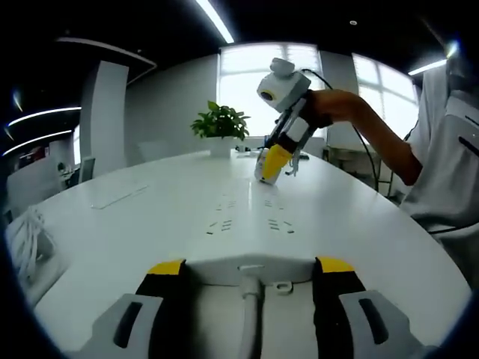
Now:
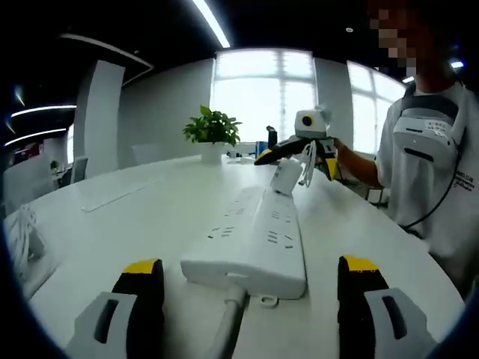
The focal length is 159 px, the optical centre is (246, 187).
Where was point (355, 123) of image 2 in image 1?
hidden
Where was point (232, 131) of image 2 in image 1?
[240, 125]
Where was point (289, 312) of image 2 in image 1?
[305, 299]
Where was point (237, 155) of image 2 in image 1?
[246, 149]
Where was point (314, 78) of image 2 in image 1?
[320, 72]
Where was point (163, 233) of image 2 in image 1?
[176, 225]
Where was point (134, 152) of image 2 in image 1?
[141, 150]
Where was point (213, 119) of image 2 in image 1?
[221, 114]
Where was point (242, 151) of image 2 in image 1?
[251, 145]
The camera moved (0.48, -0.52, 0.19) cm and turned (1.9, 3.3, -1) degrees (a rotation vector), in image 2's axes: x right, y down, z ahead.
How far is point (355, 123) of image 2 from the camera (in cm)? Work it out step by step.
Same point in image 1: hidden, so can't triangulate
Estimated depth ≈ 205.4 cm
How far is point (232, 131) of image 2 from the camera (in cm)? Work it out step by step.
Same point in image 1: (240, 125)
Lens distortion: small
Without the rotation = (240, 125) rotated by (-1.9, -3.3, 1) degrees = (232, 131)
Disparity in x = 232 − 232 = 0 px, too small to triangulate
Estimated depth ≈ 98.4 cm
